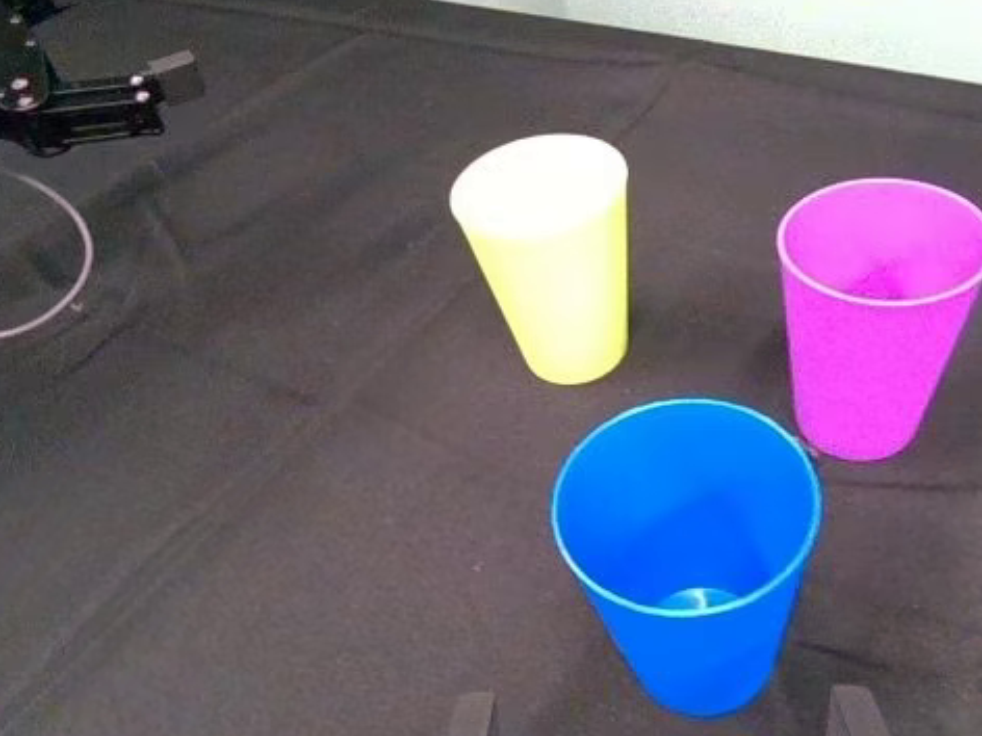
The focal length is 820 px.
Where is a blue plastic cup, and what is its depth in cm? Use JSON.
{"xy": [689, 506], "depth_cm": 23.9}
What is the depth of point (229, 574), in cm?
30.1
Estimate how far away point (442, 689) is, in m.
0.261
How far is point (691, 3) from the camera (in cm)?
80.2
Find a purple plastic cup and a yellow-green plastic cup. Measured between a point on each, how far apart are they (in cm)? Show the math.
Purple plastic cup: pixel (887, 260), depth ~ 28.4 cm
Yellow-green plastic cup: pixel (541, 204), depth ~ 32.7 cm
Gap across the image ~ 12.8 cm
Depth gap = 32.7 - 28.4 = 4.3 cm
Distance = sqrt(gap across the image**2 + depth gap**2) = sqrt(12.8**2 + 4.3**2) = 13.5 cm
